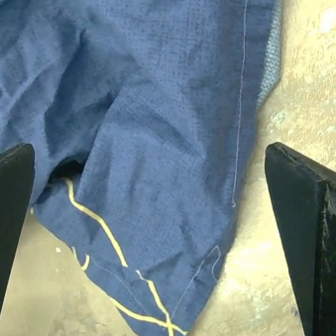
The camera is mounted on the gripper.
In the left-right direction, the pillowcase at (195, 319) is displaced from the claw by 3.5 centimeters right.
